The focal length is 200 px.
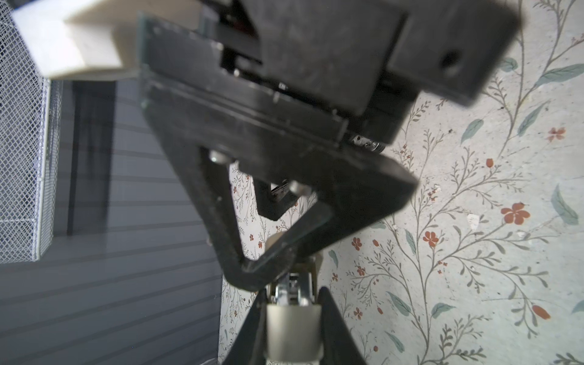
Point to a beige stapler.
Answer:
[292, 326]

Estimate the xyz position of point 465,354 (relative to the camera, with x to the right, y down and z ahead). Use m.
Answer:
(0.178, 0.165, 0.210)

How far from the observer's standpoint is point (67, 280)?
1.432 feet

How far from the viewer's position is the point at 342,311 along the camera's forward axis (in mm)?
317

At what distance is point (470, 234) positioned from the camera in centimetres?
21.2

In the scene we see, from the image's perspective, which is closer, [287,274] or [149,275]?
[287,274]

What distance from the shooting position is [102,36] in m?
0.072

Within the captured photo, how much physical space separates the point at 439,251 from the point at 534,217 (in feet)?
0.270

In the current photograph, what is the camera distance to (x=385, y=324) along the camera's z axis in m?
0.270

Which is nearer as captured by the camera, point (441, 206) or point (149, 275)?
point (441, 206)

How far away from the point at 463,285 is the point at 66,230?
2.264ft

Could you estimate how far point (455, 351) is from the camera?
0.216 meters

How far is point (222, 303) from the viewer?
61.5 centimetres

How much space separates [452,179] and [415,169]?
0.126 feet

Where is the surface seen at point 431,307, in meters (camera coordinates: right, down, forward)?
(0.159, 0.133, 0.233)

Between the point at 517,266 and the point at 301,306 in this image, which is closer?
the point at 301,306

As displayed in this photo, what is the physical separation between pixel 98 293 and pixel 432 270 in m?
0.667

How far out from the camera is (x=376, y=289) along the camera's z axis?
0.920 feet
